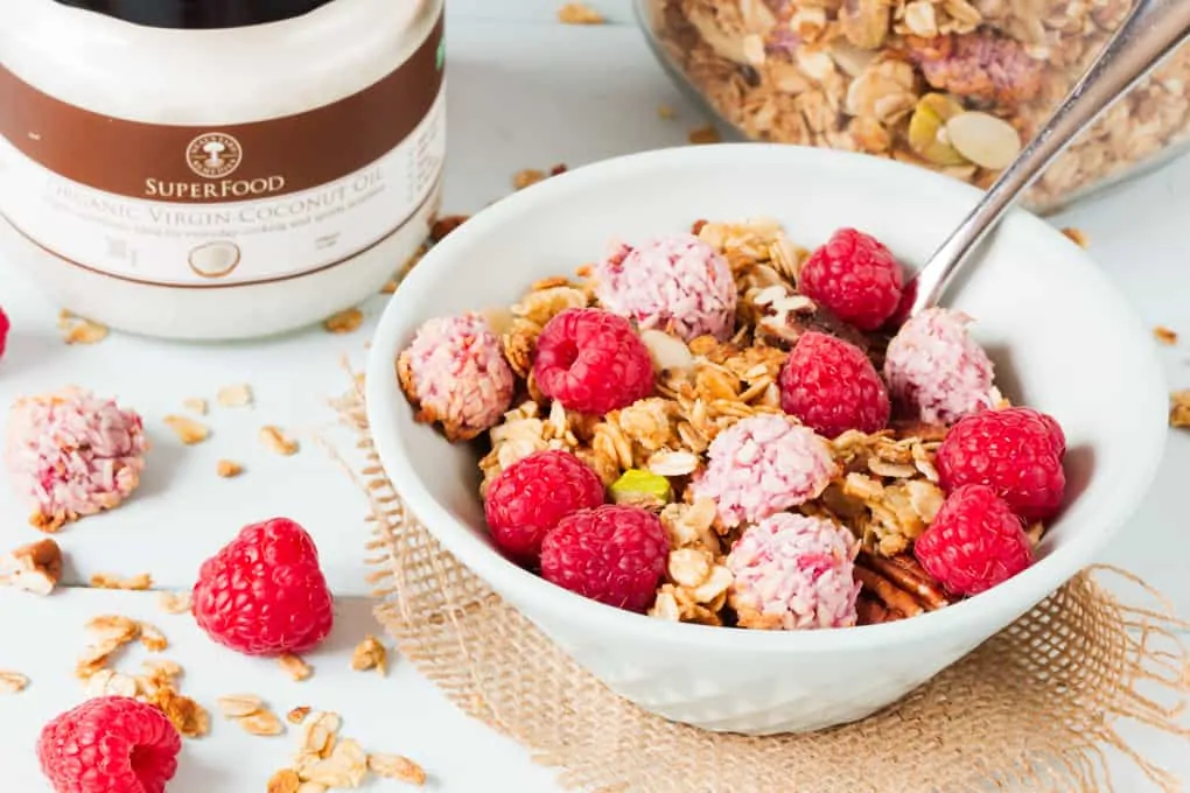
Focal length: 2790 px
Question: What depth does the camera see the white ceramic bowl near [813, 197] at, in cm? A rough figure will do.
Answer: 52 cm.

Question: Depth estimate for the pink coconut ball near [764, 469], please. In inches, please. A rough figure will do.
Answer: 18 in.

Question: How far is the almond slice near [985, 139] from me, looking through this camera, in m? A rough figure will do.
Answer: 0.54 m.

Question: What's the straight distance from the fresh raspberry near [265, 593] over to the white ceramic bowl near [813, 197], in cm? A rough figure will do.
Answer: 12 cm.

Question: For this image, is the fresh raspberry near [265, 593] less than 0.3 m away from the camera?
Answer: Nope.

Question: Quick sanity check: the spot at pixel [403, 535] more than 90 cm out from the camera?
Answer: Nope.

